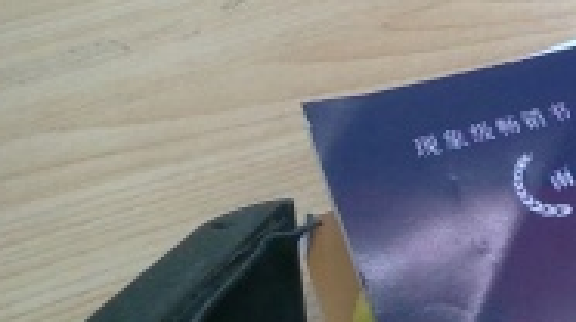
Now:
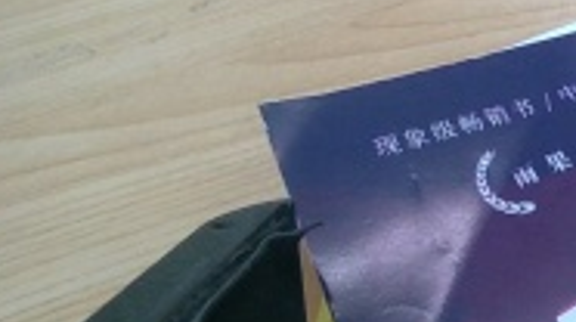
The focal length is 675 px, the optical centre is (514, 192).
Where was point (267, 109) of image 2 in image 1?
[310, 108]
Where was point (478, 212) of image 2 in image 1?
[516, 213]
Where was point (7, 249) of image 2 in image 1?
[43, 239]
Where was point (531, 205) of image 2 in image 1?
[567, 208]
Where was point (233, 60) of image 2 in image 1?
[266, 58]
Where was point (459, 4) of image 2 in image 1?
[489, 8]
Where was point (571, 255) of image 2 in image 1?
out of view
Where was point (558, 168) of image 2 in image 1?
out of view
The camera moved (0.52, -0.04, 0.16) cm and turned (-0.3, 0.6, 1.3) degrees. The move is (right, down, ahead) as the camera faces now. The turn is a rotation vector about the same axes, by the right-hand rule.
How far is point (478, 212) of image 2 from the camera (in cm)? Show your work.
Same point in image 1: (516, 213)
Lens distortion: small
With the camera's turn undone = (516, 213) rotated by (0.3, -0.6, -1.3) degrees = (509, 209)
Disparity in x = 509 - 478 = 31 px
Pixels from centre = 509 - 514 = -5 px
Depth = (focal length * move right - pixels from centre * move ahead) / disparity = (675 * 0.52 - (-5) * 0.16) / 31 = (351 - (-0.8)) / 31 = 351.8 / 31 = 11.3 cm
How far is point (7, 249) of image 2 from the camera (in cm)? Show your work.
Same point in image 1: (43, 239)
Lens distortion: too large to triangulate
Estimated depth: about 15.6 cm
